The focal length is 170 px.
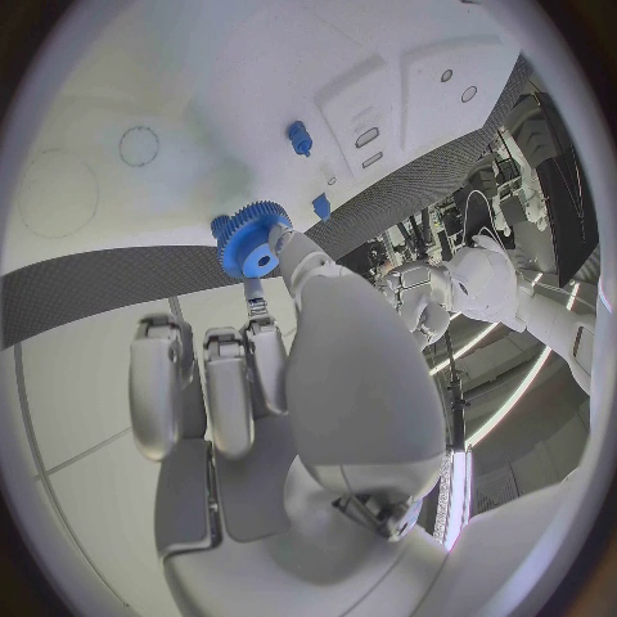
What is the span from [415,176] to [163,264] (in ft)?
1.405

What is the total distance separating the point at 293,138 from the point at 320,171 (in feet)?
0.219

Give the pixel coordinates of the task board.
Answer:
[167,104]

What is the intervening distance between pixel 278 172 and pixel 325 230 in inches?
8.28

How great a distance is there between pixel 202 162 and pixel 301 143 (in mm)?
70

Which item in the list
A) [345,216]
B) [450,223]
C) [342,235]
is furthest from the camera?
[450,223]

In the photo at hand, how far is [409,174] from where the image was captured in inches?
9.28

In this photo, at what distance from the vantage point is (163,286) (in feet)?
0.727

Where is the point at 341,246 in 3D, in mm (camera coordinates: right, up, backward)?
(117, 153, -507)

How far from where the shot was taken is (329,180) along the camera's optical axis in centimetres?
15.7

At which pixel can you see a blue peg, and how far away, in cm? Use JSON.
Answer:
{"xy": [300, 136], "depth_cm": 10.1}

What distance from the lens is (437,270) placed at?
0.213 m

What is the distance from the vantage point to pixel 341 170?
172 mm

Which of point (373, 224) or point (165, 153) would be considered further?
point (373, 224)

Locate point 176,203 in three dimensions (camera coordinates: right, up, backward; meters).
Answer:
(-0.101, 0.068, -0.110)

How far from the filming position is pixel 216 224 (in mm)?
152

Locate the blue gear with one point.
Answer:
(253,243)

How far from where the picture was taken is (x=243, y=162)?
0.370 feet

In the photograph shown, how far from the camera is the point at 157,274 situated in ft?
0.622

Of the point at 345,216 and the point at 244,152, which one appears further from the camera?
the point at 345,216
